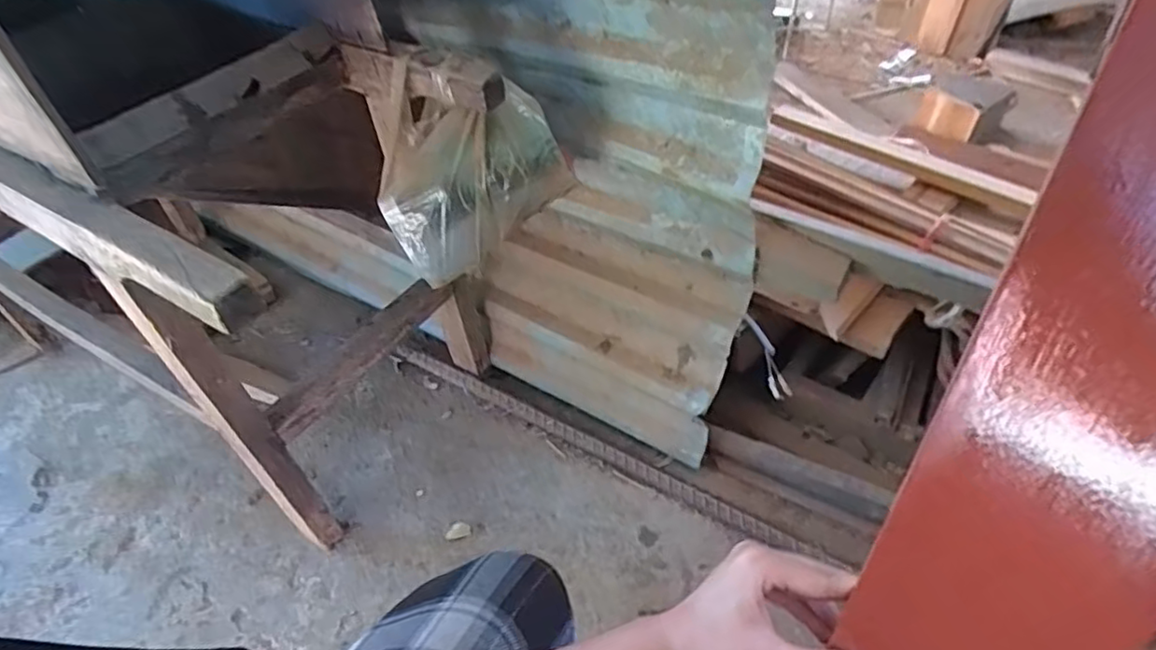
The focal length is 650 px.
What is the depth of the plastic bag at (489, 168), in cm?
73.8
